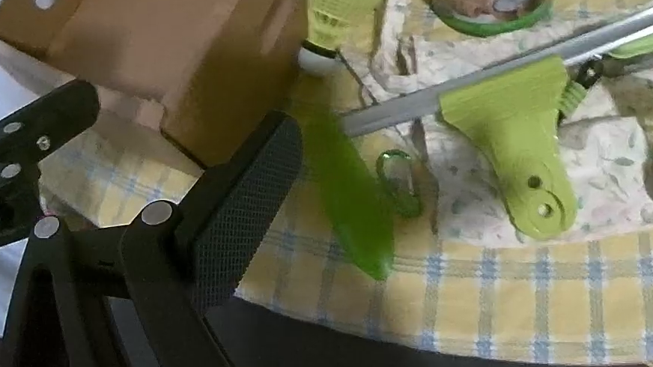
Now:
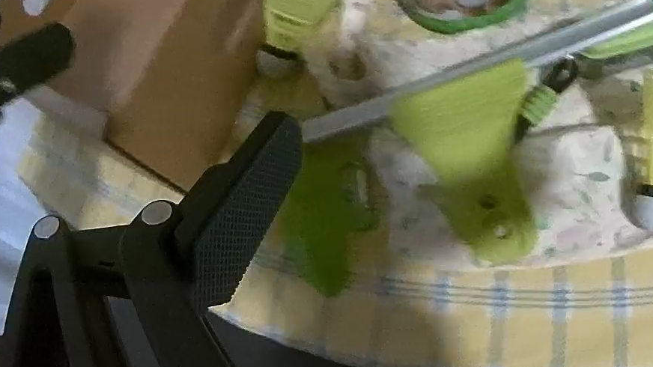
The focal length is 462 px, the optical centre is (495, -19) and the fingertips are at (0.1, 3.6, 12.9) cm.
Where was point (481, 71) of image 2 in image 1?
[523, 67]
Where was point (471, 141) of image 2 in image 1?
[519, 129]
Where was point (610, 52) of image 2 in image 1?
[632, 53]
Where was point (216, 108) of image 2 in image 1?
[259, 103]
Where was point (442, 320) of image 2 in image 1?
[490, 294]
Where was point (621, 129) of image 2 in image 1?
[643, 119]
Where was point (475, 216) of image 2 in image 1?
[519, 196]
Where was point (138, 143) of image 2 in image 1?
[188, 135]
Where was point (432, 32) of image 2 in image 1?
[464, 34]
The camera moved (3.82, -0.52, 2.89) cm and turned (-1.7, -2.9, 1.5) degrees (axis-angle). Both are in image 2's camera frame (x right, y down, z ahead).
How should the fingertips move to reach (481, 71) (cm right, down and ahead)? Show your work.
In image 1: (523, 67)
Lens distortion: small
With the camera's turn undone = (523, 67) rotated by (1.7, 2.9, -1.5) degrees = (548, 52)
Shift in x = 548 - 481 = 67 px
Pixels from centre = 548 - 495 = 53 px
Depth = (focal length * move right - pixels from centre * move ahead) / shift = (462 * 3.82 - 53 * 2.89) / 67 = (1764.84 - 153.17) / 67 = 1611.67 / 67 = 24.1 cm
Right of the camera = (x - centre x) * depth / focal length = (481 - 495) * 24.1 / 462 = -0.7 cm
Down from the camera = (y - centre y) * depth / focal length = (71 - (-19)) * 24.1 / 462 = 4.7 cm
Offset = (right, down, depth) - fingertips = (-0.7, 4.7, 24.1) - (0.1, 3.6, 12.9) = (-0.8, 1.1, 11.2) cm
Between the fingers? no
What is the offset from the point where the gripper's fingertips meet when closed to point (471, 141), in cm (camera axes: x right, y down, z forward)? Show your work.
In image 1: (519, 129)
Lens distortion: small
With the camera's turn undone = (519, 129) rotated by (1.7, 2.9, -1.5) degrees = (546, 114)
Shift in x = 546 - 471 = 75 px
Pixels from centre = 546 - 495 = 51 px
Depth = (focal length * move right - pixels from centre * move ahead) / shift = (462 * 3.82 - 51 * 2.89) / 75 = (1764.84 - 147.39) / 75 = 1617.45 / 75 = 21.6 cm
Right of the camera: about -1.2 cm
Down from the camera: about 7.8 cm
Offset = (right, down, depth) - fingertips = (-1.2, 7.8, 21.6) - (0.1, 3.6, 12.9) = (-1.3, 4.2, 8.7) cm
Between the fingers? no
